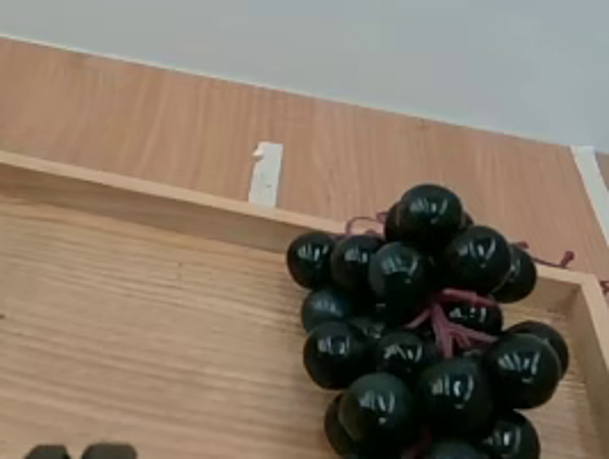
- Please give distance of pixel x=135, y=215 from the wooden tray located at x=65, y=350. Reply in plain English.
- About 0.077 m, straight-line.
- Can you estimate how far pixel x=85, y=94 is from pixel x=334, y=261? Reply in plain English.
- About 0.197 m.
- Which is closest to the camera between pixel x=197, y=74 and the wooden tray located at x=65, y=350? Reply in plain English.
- The nearer one is the wooden tray located at x=65, y=350.
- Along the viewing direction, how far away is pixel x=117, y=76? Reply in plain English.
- Depth: 0.459 m.
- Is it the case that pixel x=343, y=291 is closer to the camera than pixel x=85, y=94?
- yes
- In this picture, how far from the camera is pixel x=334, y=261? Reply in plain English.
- Its depth is about 0.301 m.
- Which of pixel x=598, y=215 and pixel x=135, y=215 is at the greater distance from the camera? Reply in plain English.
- I'd go with pixel x=598, y=215.
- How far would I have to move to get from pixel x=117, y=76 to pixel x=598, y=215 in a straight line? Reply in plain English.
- Approximately 0.248 m.
